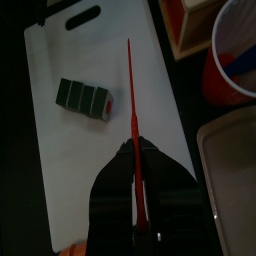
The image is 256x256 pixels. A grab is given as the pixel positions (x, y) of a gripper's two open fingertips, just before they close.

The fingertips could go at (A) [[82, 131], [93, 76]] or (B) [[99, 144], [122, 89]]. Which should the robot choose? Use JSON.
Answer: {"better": "A", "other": "off_balance"}

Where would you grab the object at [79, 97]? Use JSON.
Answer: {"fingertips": [[83, 123], [92, 83]]}

